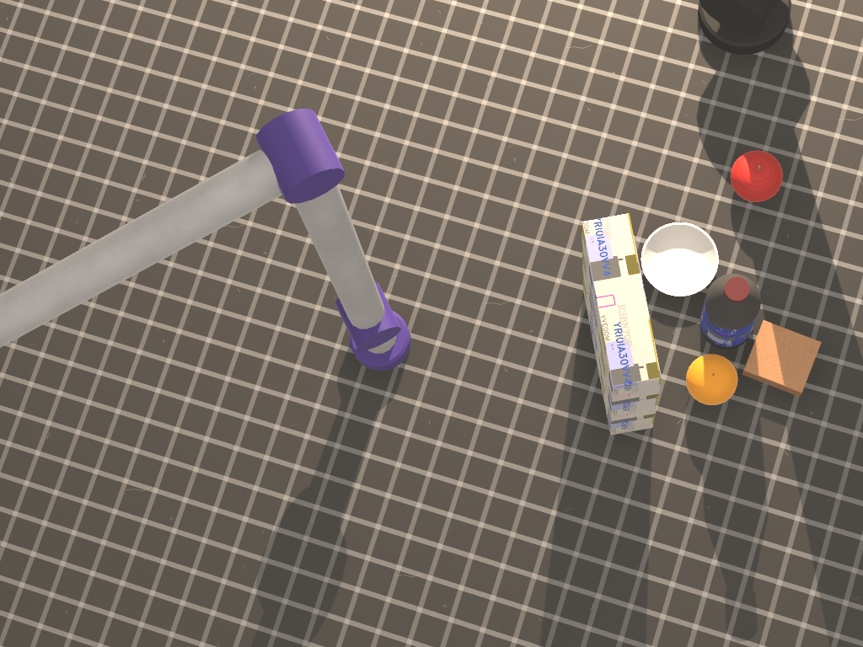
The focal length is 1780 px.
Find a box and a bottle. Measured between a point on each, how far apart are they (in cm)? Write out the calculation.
Box: pixel (781, 358), depth: about 227.7 cm
Bottle: pixel (730, 311), depth: about 217.1 cm
Difference across the image: about 10.3 cm
Depth difference = 227.7 - 217.1 = 10.6 cm
Distance = sqrt(difference across the image^2 + depth difference^2) = sqrt(10.3^2 + 10.6^2) = 14.8 cm
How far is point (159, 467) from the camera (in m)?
2.346
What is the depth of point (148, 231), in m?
1.670
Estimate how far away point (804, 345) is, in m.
2.278
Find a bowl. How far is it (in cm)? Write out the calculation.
Pixel: (679, 259)
Opposite edges: (680, 222), (680, 296)
Apparent span = 296 - 222 = 74 px
Physical span: about 9.8 cm
Depth = focal length * physical span / apparent span = 1780 * 9.8 / 74 = 235.7 cm
